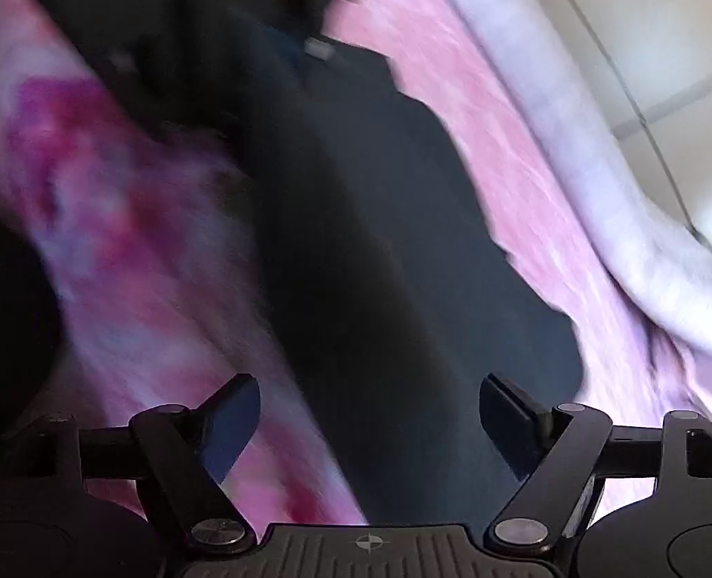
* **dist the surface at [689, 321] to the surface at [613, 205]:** 11.7 inches
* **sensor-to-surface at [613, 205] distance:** 32.7 inches
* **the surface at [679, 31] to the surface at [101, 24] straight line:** 90.9 inches
